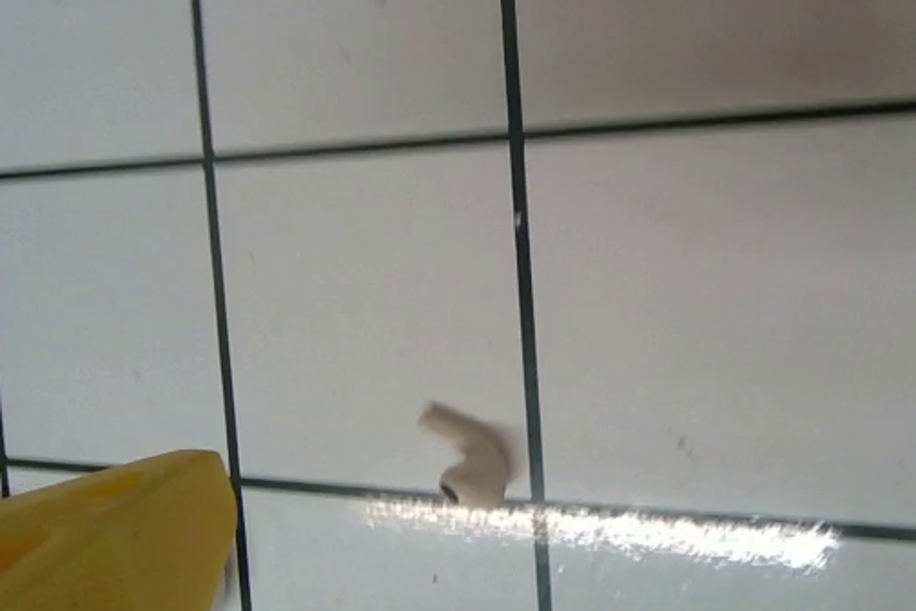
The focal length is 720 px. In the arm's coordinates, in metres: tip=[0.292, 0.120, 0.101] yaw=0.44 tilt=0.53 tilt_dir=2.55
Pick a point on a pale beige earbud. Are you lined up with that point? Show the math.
Pale beige earbud: at (472, 454)
Going straight down, the gripper lands at: (675, 348)
Offset right in the picture ≈ -0.056 m
Offset up in the picture ≈ -0.031 m
Picture right, in the arm's axes = (cos(yaw), sin(yaw)) = (cos(0.44), sin(0.44)) = (0.905, 0.426)
Picture up, in the arm's axes = (-sin(yaw), cos(yaw)) = (-0.426, 0.905)
Move = offset right × picture right + offset up × picture up = -0.056 × (0.905, 0.426) + (-0.031) × (-0.426, 0.905) = (-0.037, -0.052) m
Target = tip + move = (0.292, 0.120) + (-0.037, -0.052) = (0.255, 0.068) m
Length of the move = √((-0.037)² + (-0.052)²) = 0.064 m
Lined up (within 0.02 m)? 0.064 ≥ 0.02, so no
